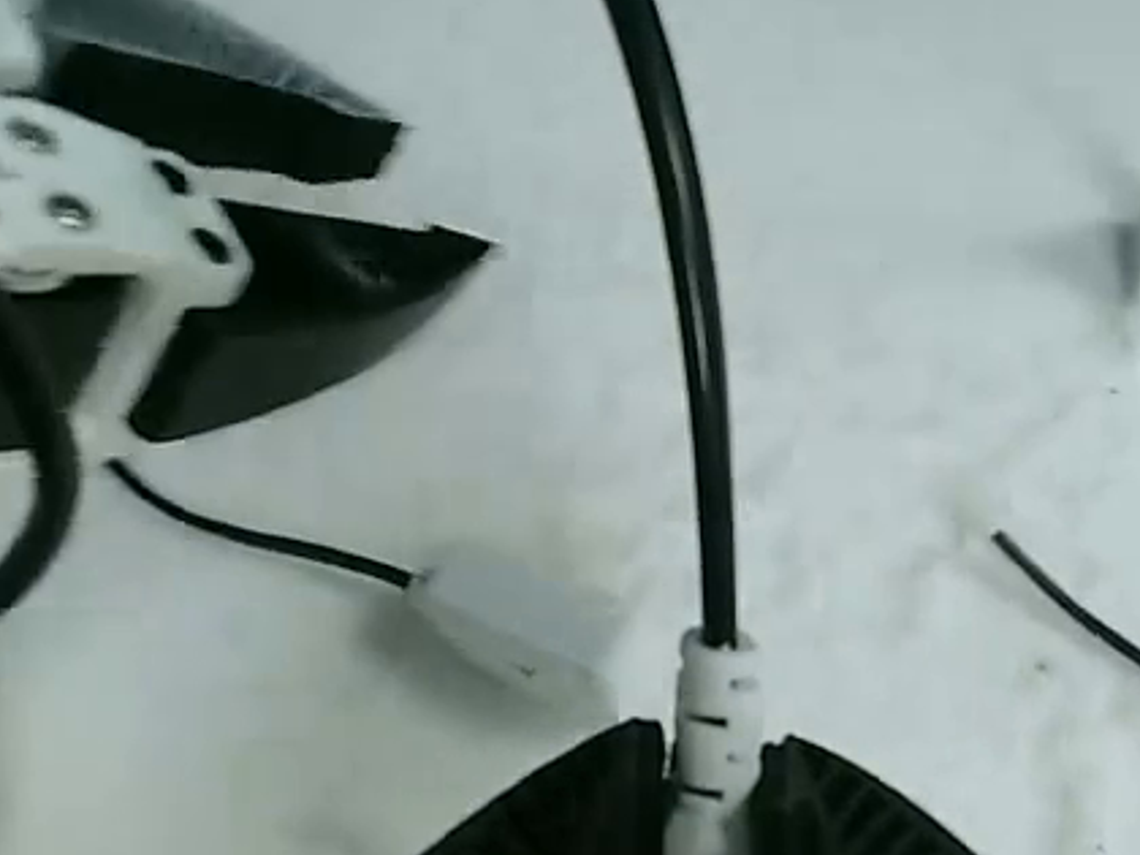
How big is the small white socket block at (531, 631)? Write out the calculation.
Actual size ≈ 4.4 cm
Edges: (414, 585), (608, 661)
Apparent size = √((608 - 414)² + (661 - 585)²) = 208 px
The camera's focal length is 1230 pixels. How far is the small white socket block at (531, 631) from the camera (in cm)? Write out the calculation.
Depth = focal length · actual size / apparent size = 1230 · 4.4 / 208 = 26.0 cm
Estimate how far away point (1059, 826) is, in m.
0.266
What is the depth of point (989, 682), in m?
0.279
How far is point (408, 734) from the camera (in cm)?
26.8
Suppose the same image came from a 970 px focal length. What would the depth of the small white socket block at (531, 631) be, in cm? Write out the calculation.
Depth = focal length · actual size / apparent size = 970 · 4.4 / 208 = 20.5 cm
